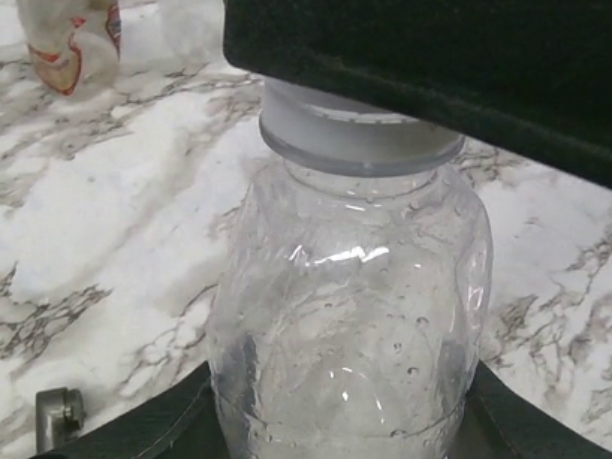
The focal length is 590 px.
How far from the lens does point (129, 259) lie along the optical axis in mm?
398

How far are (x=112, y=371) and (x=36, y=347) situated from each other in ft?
0.151

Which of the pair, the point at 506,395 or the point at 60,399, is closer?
the point at 506,395

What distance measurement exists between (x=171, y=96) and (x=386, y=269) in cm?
40.3

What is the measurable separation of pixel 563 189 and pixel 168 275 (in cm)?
33.7

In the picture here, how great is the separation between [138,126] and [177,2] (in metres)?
0.093

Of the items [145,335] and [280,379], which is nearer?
[280,379]

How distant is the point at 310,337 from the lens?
8.9 centimetres

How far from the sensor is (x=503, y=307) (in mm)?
433

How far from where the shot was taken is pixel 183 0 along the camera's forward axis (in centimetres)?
44.5

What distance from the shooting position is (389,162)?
82mm

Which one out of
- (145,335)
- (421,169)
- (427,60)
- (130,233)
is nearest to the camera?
(427,60)

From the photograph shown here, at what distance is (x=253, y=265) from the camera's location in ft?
0.303

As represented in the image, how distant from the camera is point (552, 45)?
0.058 meters

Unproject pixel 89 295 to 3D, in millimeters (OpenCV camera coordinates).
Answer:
(-135, 42, 383)

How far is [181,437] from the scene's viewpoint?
87 millimetres

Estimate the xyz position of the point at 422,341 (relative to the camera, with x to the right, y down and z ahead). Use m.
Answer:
(0.019, 0.018, 0.092)

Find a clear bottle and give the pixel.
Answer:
(343, 347)
